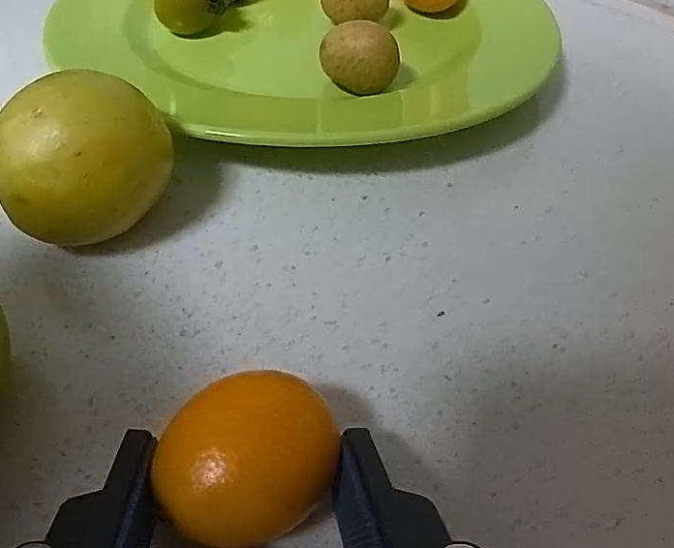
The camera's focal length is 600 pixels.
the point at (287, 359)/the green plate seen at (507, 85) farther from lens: The green plate seen at (507, 85)
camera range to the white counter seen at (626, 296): 167 millimetres
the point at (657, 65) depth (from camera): 263 millimetres
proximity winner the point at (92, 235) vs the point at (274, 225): The point at (92, 235)
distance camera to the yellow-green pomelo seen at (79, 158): 134 millimetres
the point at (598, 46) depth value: 267 millimetres
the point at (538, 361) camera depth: 151 millimetres
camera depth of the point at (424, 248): 174 millimetres
